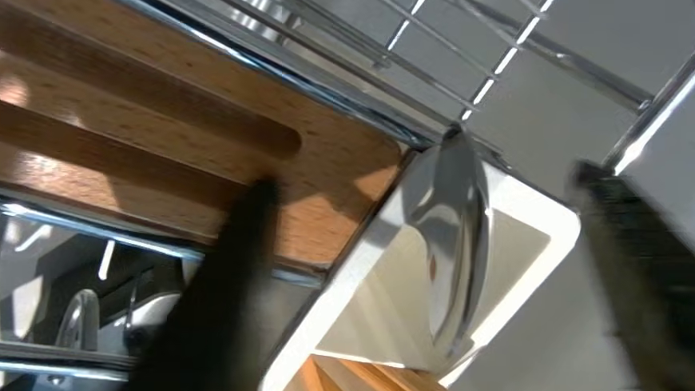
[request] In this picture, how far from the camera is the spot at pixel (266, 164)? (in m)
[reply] The distance from the camera to the spot at pixel (266, 164) is 0.121m.
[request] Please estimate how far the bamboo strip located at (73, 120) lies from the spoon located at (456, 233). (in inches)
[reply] The actual distance between the bamboo strip located at (73, 120) and the spoon located at (456, 233) is close to 3.2in.
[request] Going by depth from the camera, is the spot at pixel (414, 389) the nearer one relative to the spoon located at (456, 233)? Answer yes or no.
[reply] No.
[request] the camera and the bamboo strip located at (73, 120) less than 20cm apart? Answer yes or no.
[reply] Yes.
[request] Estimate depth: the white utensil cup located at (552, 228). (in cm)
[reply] Seen from the camera, the white utensil cup located at (552, 228) lies at a depth of 15.7cm.
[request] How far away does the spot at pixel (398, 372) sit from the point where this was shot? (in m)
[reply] The estimated depth of the spot at pixel (398, 372) from the camera is 0.186m.
